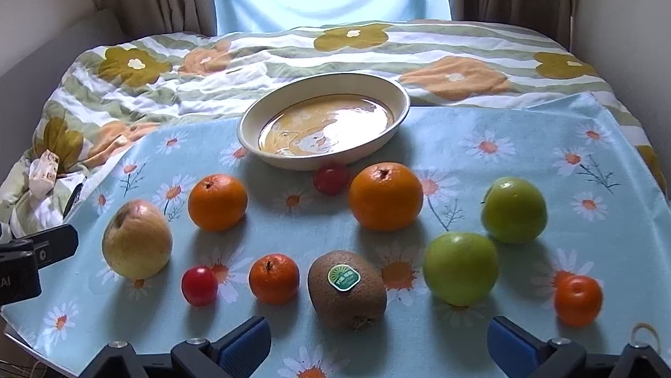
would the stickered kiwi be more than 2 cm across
Yep.
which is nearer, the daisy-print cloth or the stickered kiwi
stickered kiwi
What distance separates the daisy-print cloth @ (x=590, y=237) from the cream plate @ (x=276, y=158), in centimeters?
30.3
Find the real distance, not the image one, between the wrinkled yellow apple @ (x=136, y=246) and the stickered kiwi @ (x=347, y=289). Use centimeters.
18.8
